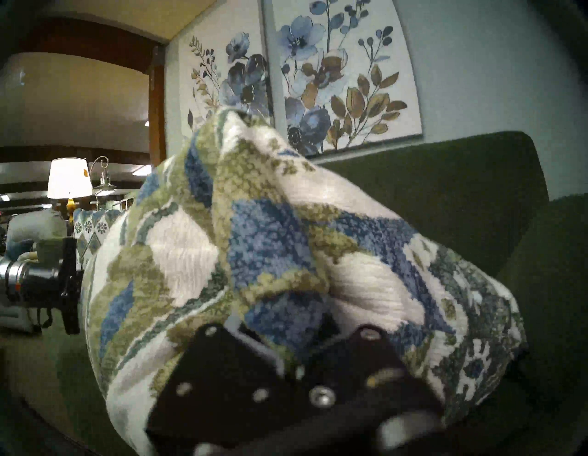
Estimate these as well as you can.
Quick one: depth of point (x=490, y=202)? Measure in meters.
about 0.419 meters
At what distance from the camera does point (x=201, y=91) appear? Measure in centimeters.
about 142.5 centimeters
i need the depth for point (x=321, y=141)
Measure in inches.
about 40.7 inches
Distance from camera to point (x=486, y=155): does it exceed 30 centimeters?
yes
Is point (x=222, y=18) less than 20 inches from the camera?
no
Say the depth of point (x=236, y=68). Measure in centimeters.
about 123.8 centimeters
